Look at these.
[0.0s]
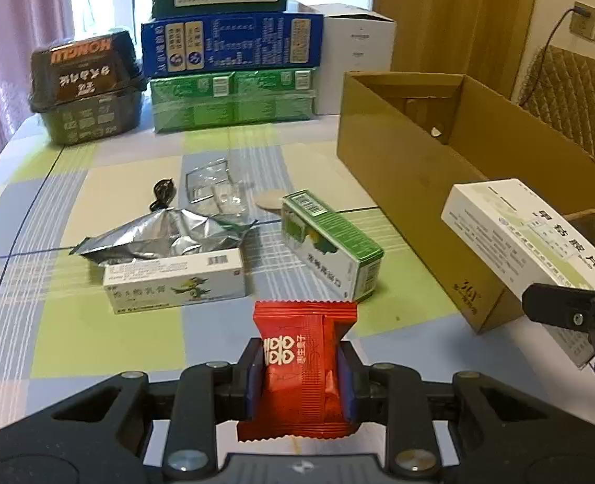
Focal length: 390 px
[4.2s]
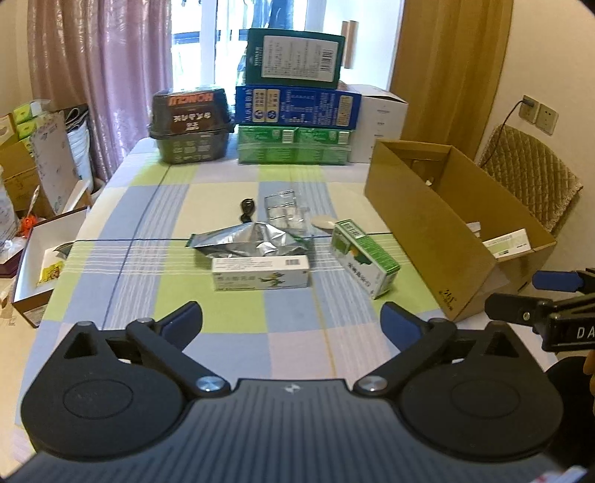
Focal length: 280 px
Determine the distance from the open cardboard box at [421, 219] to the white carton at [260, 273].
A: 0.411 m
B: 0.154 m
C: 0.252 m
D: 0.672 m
C

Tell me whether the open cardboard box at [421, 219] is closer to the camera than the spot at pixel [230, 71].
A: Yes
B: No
A

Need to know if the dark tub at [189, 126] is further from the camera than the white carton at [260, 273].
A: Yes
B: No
A

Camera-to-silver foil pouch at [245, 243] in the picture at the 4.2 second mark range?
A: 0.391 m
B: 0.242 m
A

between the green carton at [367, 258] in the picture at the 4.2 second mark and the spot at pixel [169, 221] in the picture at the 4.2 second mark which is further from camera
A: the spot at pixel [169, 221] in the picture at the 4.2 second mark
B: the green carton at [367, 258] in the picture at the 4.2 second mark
A

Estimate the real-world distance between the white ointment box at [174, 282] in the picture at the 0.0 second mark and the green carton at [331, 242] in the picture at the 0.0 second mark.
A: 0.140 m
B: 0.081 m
A

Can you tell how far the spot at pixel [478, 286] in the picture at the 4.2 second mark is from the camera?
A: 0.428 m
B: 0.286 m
B

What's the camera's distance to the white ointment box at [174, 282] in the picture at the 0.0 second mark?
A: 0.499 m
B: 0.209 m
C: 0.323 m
C

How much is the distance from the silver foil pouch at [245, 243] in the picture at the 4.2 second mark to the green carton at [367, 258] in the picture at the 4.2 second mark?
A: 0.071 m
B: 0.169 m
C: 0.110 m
B

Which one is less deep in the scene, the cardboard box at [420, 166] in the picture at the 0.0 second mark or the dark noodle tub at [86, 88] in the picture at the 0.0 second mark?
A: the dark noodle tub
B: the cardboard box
B

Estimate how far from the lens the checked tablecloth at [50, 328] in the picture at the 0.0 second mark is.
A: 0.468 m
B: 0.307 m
B

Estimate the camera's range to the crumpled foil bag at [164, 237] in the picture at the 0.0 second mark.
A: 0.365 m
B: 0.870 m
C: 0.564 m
A

